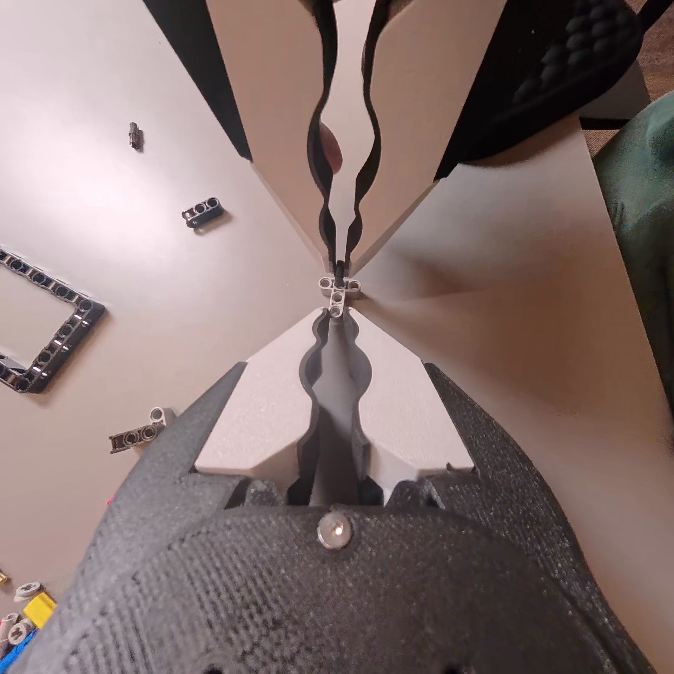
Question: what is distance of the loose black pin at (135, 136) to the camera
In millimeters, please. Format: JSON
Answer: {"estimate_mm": 180}

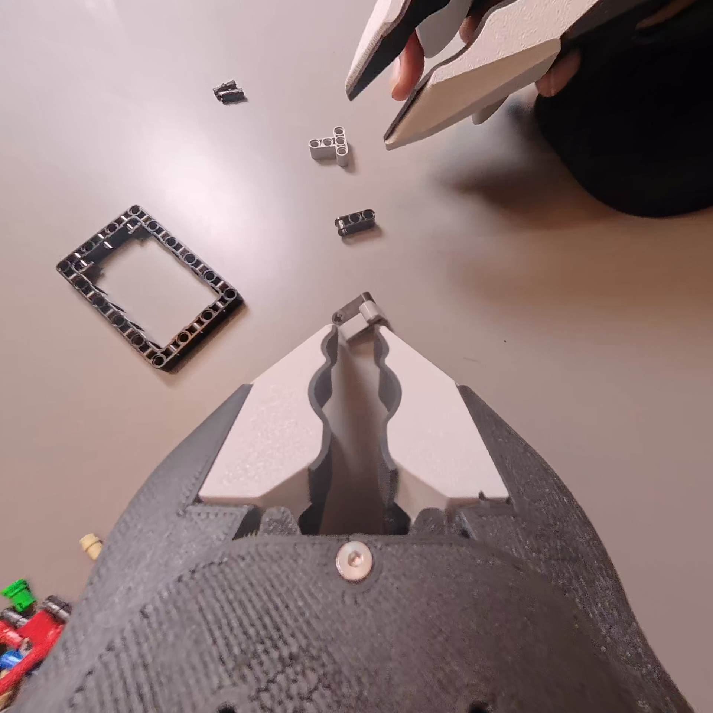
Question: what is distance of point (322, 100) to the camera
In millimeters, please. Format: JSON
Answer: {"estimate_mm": 204}

